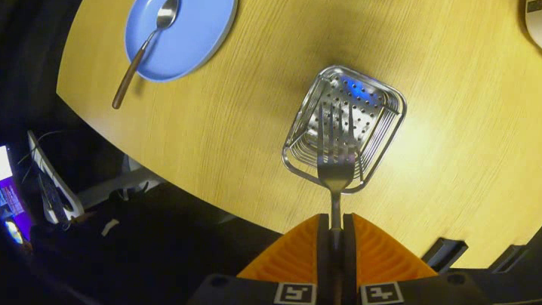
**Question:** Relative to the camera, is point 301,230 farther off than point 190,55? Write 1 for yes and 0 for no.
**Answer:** 0

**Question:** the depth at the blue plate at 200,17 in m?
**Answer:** about 0.286 m

